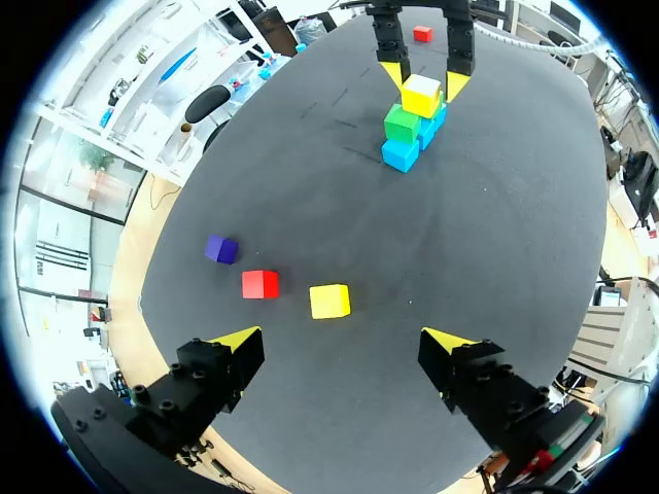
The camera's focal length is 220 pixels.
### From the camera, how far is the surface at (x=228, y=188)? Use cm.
29.7 centimeters.

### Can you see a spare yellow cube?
Yes.

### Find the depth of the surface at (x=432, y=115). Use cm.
18.1 centimeters.

